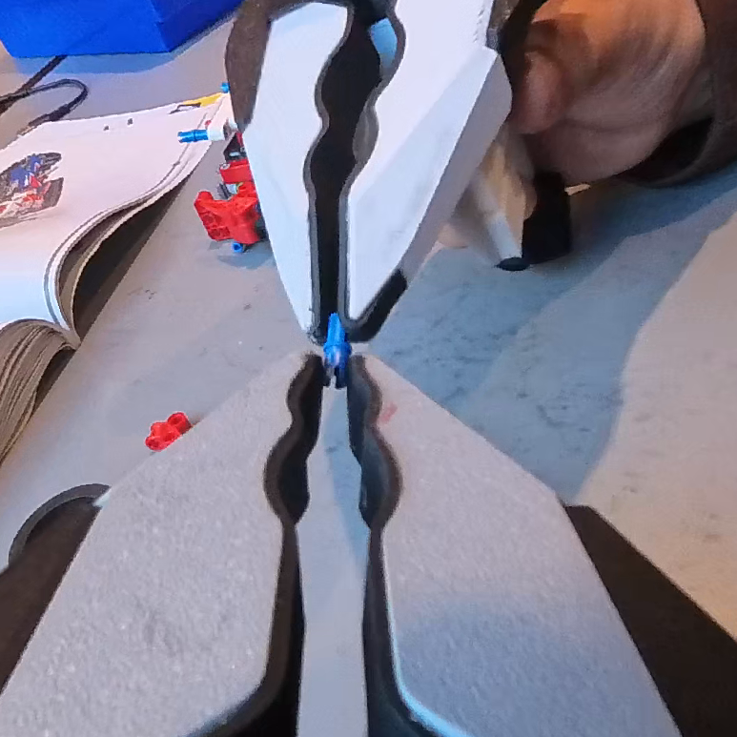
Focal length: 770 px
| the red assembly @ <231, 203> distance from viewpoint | 35.1 centimeters |
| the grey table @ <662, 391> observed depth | 23.4 centimeters |
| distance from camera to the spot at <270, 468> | 10.0 centimeters |
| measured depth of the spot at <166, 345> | 33.0 centimeters |
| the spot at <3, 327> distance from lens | 30.7 centimeters |
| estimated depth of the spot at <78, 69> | 69.7 centimeters |
